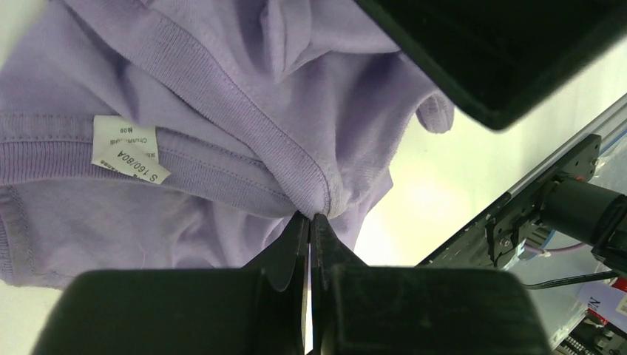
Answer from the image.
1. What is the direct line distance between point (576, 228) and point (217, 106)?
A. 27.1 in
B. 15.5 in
B
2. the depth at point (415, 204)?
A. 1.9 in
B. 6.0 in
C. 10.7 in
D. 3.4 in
C
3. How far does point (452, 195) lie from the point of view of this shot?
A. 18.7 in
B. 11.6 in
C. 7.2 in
B
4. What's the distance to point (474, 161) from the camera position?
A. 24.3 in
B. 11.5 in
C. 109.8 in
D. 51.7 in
B
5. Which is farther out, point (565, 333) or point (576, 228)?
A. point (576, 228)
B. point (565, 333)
B
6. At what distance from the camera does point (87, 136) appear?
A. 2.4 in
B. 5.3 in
B
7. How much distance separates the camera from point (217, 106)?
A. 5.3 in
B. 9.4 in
A
